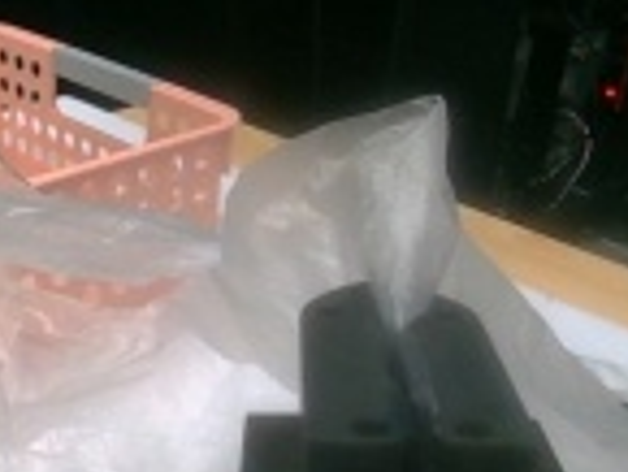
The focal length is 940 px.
The surface at (84, 145) and the surface at (547, 149) are 160 cm apart.
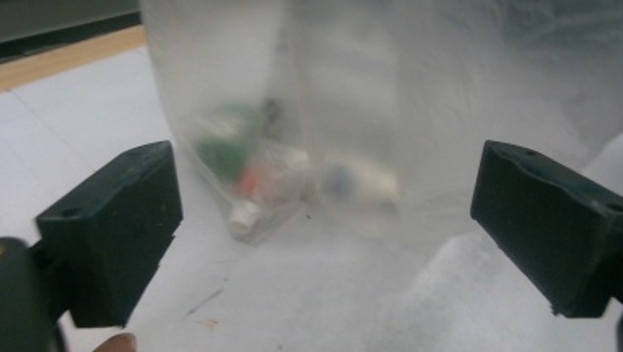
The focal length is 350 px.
The surface at (92, 293) and the surface at (411, 288) are 17 cm apart.
